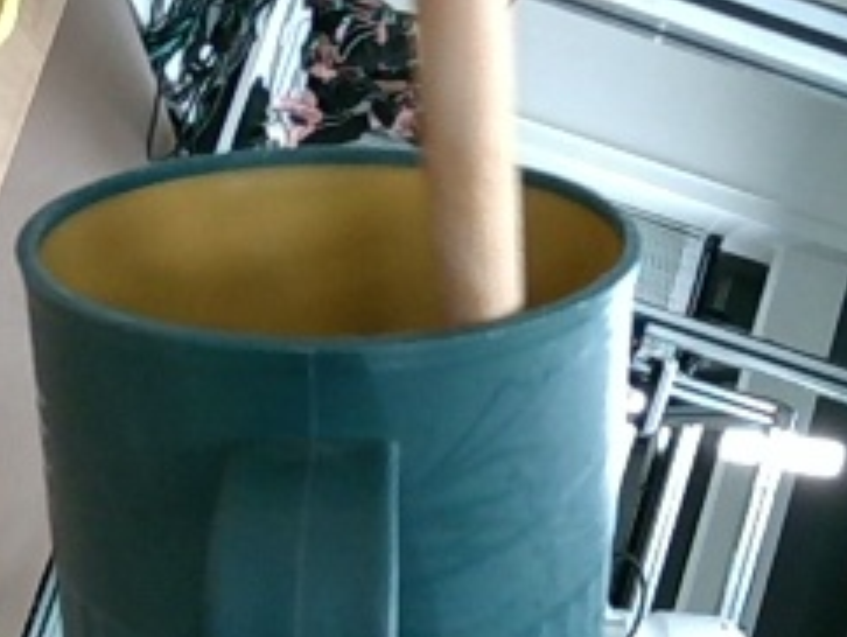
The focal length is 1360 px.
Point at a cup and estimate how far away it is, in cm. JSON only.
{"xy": [313, 491], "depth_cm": 13.7}
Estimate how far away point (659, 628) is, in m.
1.25
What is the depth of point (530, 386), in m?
0.15
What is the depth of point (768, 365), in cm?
194.2
